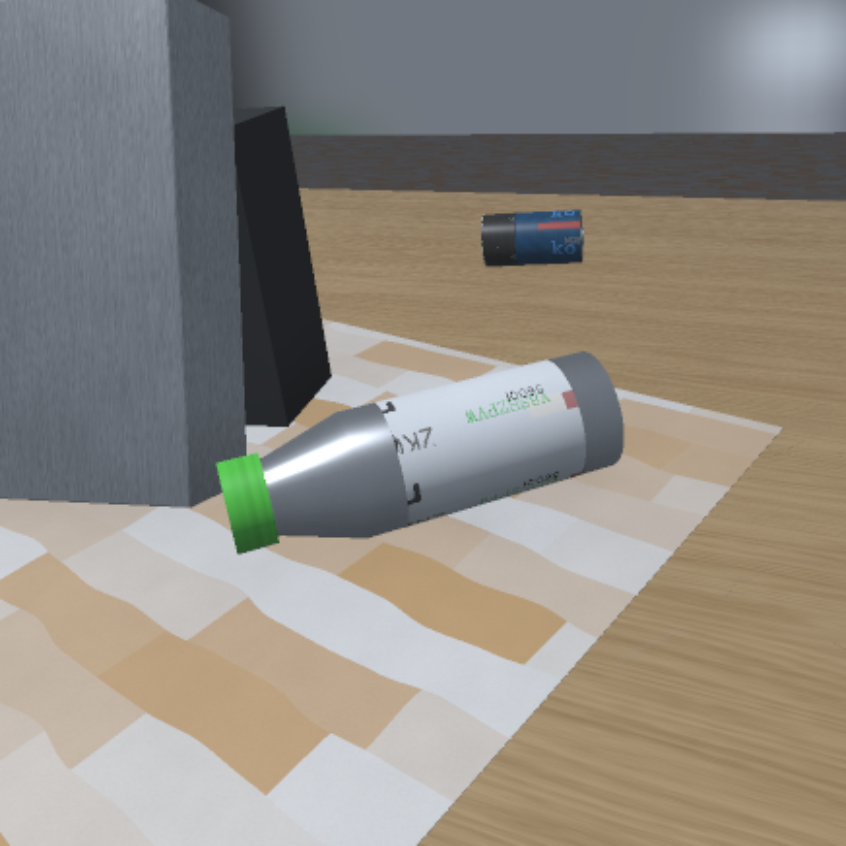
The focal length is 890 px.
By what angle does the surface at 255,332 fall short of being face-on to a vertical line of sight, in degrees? 90
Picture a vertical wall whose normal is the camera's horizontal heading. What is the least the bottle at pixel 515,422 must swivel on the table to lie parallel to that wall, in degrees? 18
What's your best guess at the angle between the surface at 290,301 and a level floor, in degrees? 90
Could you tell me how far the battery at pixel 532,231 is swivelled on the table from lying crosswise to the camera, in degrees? 11
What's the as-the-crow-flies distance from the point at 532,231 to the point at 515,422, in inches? 10.3
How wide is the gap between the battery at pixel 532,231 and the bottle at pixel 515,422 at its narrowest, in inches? 8.1
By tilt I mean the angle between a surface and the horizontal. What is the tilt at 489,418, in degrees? 43
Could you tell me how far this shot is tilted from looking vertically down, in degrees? 63
